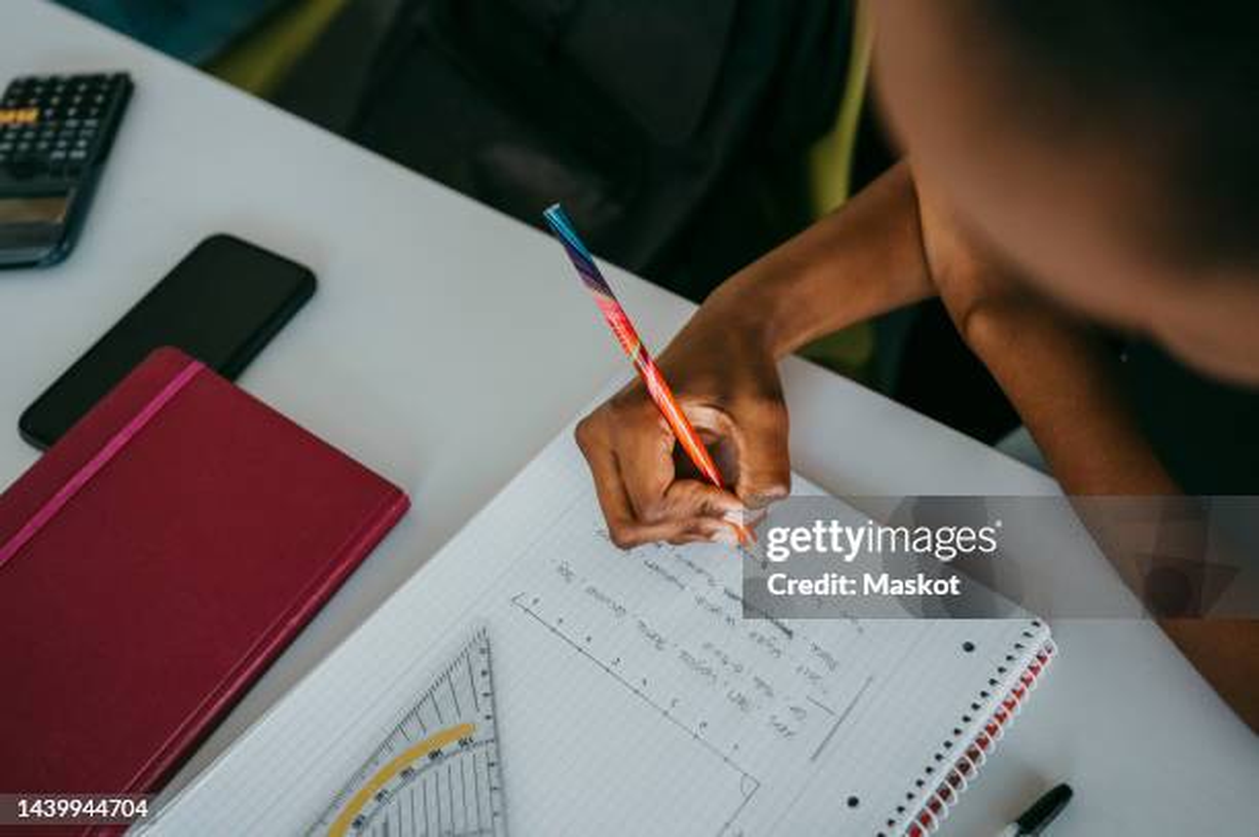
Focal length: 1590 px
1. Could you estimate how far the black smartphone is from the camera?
699 mm.
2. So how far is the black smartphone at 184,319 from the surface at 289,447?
97 mm.
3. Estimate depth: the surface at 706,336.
660 mm.
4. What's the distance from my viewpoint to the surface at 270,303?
701 mm.
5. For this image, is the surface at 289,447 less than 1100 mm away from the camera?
Yes.
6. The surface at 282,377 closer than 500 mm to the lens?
No.
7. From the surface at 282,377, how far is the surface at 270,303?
35 mm.
